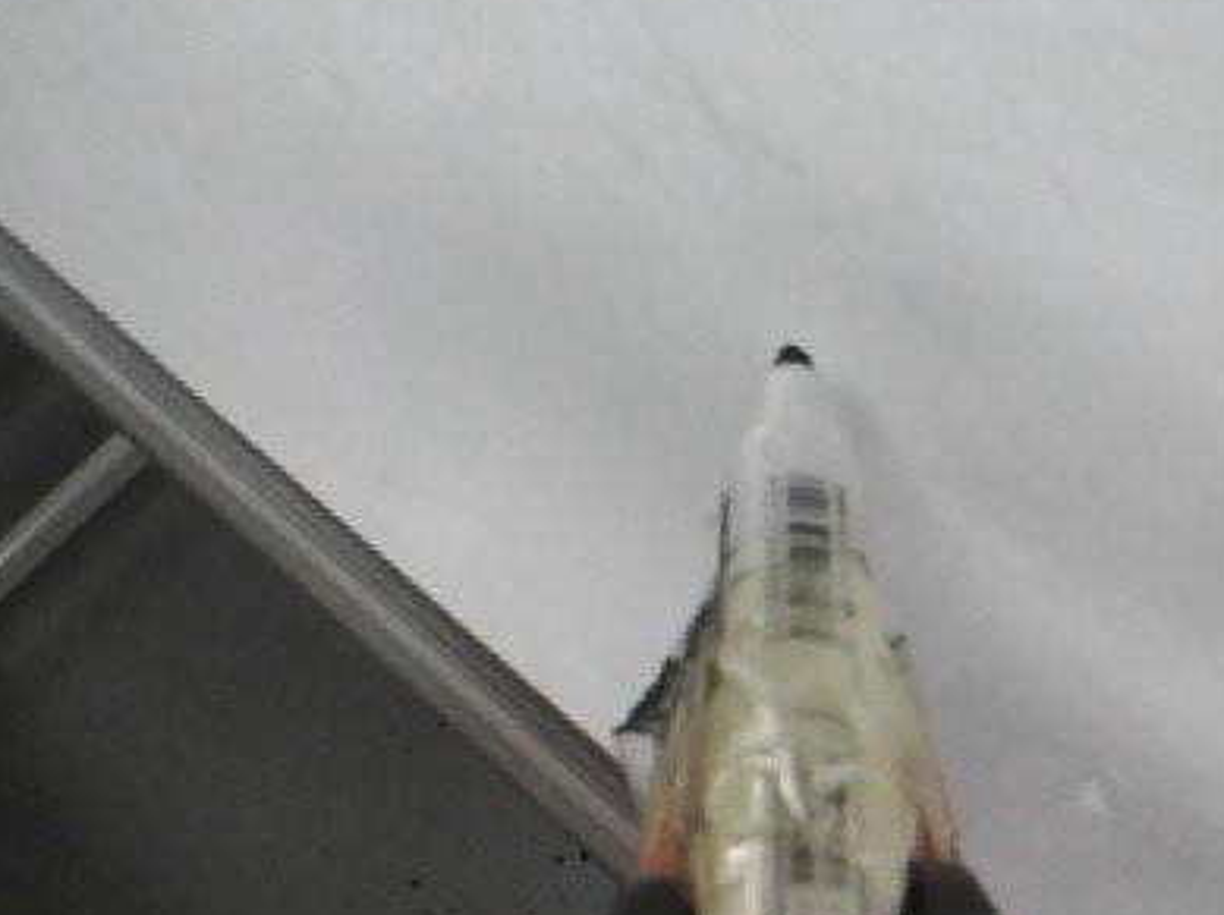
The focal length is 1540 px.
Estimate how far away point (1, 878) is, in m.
1.116
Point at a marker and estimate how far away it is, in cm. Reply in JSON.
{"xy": [794, 797], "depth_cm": 10.7}
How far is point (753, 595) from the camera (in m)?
0.128
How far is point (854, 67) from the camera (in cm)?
17.1
